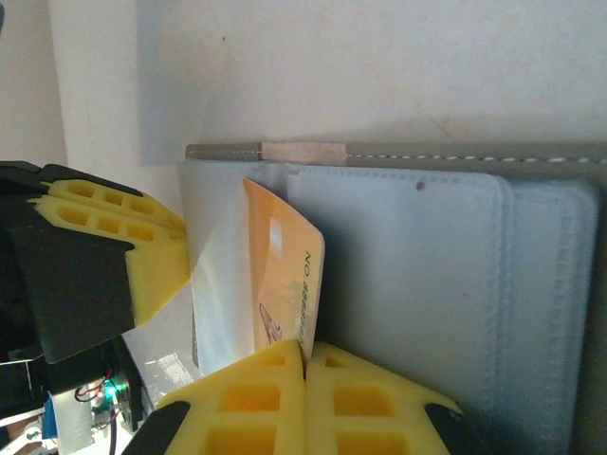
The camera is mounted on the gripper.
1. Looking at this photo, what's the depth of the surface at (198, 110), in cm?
15.4
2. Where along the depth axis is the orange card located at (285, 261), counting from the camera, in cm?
9.6
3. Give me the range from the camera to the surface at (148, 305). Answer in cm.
14.2
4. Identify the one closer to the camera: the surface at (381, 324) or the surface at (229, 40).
surface at (381, 324)
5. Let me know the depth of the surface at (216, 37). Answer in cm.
13.4
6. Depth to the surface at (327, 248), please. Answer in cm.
9.0
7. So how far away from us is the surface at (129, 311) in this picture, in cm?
14.0
